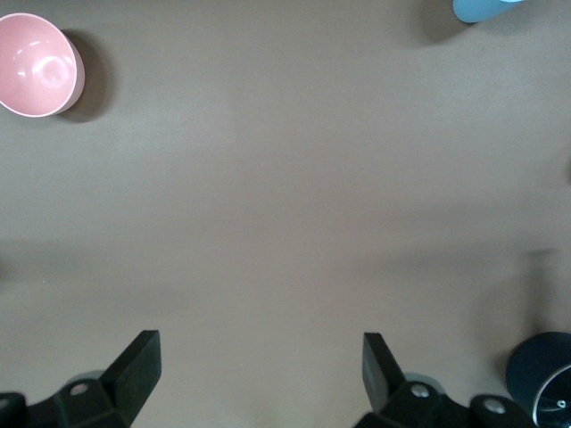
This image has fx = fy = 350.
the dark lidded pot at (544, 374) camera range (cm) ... 51.0
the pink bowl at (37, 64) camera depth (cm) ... 52.0
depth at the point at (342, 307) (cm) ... 58.4
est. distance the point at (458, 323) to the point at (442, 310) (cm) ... 3.6
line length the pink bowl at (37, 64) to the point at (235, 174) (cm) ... 34.3
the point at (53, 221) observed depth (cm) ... 57.3
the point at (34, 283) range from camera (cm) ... 59.6
